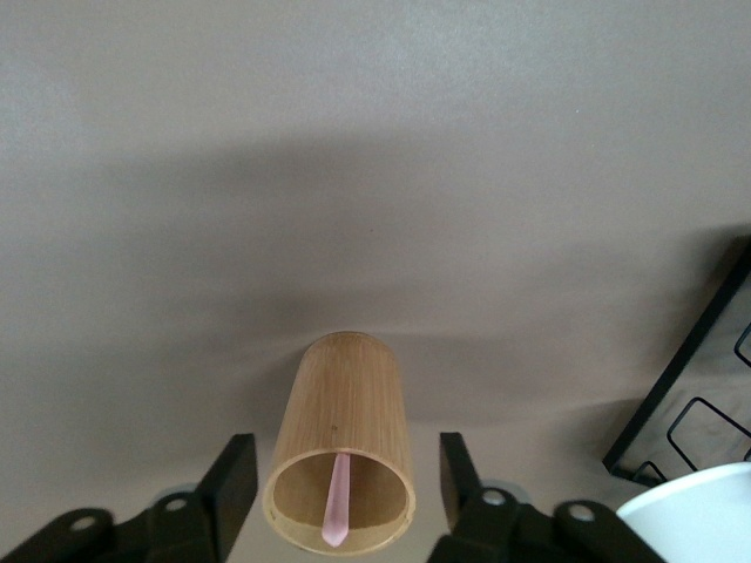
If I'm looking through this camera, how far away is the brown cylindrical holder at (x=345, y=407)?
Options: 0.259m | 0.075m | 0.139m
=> 0.259m
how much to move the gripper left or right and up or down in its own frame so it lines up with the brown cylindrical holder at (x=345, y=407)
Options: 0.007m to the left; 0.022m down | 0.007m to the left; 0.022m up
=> 0.007m to the left; 0.022m down
